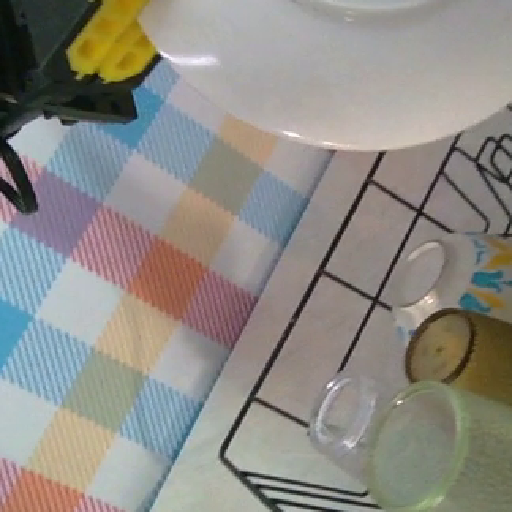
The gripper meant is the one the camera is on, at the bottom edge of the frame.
1. What left-right and up-down translation of the end effector aligns it with the white plate at pixel (343, 13), leaving depth alone?
Roughly 1.0in right and 2.2in up.
2. Quick one: depth of the white plate at pixel (343, 13)?
Close to 8.5in.
